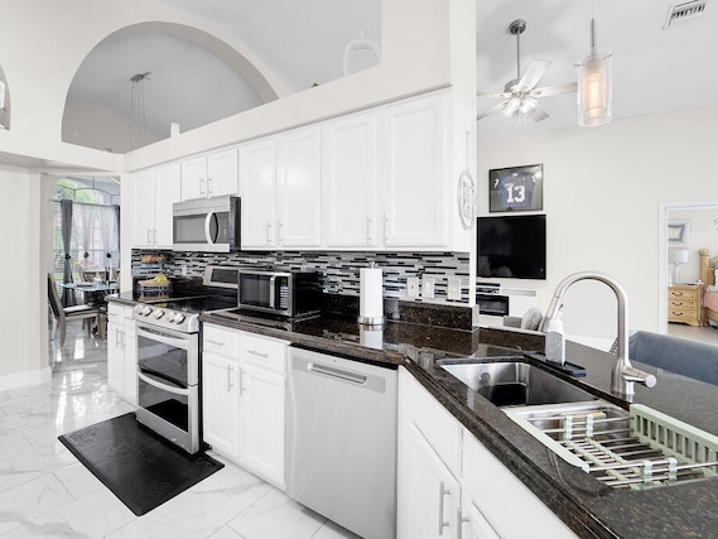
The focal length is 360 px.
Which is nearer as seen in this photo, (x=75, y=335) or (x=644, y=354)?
(x=644, y=354)

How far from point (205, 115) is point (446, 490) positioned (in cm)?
599

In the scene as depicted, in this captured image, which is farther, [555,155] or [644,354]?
[555,155]

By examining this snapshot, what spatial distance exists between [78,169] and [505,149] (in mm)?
5468

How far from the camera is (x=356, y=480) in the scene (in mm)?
1731

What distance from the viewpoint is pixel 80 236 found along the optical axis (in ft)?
26.7

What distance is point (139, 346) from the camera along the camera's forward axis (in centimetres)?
281

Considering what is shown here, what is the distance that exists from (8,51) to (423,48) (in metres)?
3.55

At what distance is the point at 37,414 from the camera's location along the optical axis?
3015 mm

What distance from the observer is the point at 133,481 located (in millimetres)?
2175

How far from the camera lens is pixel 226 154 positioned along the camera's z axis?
299 centimetres

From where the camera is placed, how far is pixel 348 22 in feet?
11.4

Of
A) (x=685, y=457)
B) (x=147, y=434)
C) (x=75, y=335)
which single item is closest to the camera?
(x=685, y=457)

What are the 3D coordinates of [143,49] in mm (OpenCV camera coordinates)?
(-2622, -2662, 4313)

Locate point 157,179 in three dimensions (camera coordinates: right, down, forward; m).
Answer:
(-2.03, -0.90, 3.57)

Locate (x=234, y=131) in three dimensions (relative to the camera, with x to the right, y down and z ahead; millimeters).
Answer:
(-1009, -1106, 2891)

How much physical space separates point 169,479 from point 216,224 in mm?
1837

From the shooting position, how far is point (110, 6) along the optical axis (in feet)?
11.2

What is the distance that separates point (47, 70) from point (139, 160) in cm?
101

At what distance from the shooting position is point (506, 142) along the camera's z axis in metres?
5.52

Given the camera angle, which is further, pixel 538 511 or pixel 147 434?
pixel 147 434

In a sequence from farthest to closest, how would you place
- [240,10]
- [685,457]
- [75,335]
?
[75,335]
[240,10]
[685,457]

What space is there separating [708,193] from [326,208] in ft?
15.3
